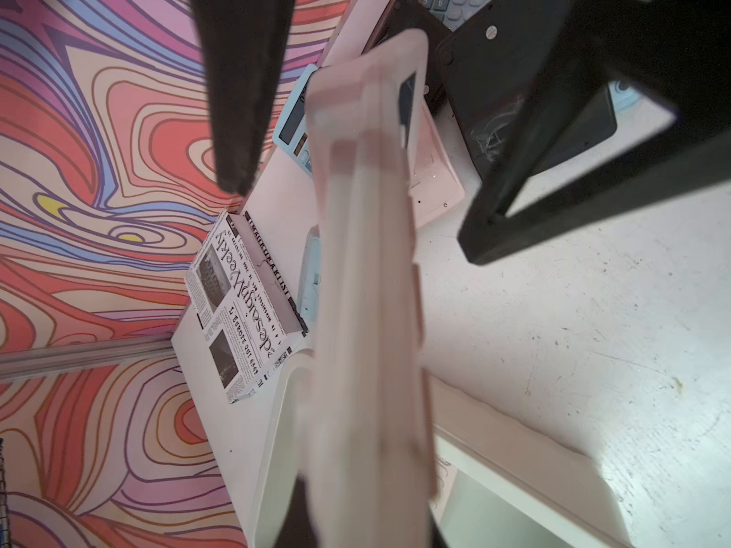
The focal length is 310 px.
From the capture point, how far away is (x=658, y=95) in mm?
64

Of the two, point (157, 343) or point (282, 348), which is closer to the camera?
point (282, 348)

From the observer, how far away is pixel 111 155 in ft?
1.459

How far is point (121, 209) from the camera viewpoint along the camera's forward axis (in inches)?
19.78

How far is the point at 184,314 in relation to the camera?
726mm

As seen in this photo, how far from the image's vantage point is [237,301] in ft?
1.659

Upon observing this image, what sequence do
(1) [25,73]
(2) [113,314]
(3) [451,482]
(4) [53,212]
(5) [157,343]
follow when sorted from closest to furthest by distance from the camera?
(3) [451,482] → (1) [25,73] → (4) [53,212] → (2) [113,314] → (5) [157,343]

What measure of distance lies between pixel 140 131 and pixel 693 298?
0.645m

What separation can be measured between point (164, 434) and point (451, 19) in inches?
31.42

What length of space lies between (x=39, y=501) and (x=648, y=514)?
75.7 centimetres

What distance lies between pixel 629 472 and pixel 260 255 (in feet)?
1.675

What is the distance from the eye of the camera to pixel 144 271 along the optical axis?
0.600 m

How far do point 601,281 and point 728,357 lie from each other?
0.096m

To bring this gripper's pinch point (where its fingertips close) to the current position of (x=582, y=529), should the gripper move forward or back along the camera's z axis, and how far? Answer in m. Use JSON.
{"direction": "forward", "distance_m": 0.060}

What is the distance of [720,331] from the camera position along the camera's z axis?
0.221 m

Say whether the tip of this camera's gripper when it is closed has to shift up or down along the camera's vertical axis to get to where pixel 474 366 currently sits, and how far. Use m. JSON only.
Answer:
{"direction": "down", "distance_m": 0.044}

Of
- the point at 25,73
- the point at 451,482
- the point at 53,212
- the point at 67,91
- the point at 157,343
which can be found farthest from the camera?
the point at 157,343

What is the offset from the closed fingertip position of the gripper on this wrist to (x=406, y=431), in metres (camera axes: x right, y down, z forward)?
(0.002, -0.023, -0.041)

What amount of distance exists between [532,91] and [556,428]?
11.89 inches

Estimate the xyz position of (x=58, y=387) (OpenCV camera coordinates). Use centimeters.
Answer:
(-54.7, 19.0, 58.5)

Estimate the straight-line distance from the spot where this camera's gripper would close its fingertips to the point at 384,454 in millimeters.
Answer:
48

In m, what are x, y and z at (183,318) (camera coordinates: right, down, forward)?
(-0.390, 0.090, 0.687)

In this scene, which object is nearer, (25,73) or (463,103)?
(463,103)

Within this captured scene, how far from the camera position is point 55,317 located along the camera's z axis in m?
0.564

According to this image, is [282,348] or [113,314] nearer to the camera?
[282,348]

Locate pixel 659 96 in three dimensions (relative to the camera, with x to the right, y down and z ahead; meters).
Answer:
(0.065, -0.037, 0.064)

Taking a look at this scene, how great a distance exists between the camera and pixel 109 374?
0.646 meters
